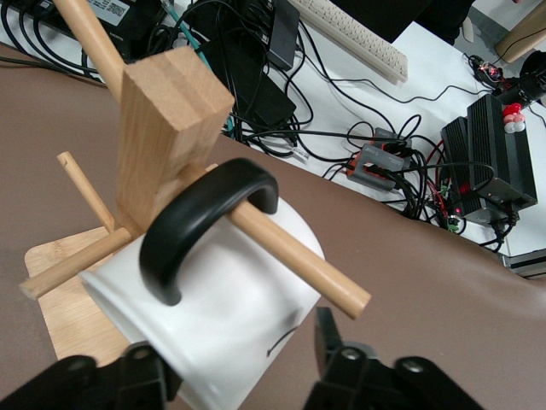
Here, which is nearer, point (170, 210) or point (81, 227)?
point (170, 210)

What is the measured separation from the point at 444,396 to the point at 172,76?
12.2 cm

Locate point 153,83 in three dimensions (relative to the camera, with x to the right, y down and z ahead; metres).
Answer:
(-0.036, -0.037, 0.097)

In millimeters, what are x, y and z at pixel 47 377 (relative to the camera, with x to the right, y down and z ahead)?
(-69, 51, 100)

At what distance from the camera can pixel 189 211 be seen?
0.106 meters

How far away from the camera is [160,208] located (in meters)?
0.146

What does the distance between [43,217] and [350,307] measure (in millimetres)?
396

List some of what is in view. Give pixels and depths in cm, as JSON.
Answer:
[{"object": "black handle", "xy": [197, 224], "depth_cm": 10.5}]

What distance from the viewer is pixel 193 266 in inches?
5.06

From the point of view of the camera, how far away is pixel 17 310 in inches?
13.05

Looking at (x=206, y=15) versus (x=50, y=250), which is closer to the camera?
(x=50, y=250)

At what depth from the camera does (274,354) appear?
146 mm

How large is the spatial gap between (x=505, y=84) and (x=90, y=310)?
1249 mm

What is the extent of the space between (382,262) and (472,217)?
29.0 centimetres

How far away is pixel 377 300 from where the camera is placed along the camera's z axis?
524mm

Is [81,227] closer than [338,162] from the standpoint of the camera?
Yes

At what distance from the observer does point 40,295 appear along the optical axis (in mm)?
152

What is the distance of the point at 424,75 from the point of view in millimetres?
900
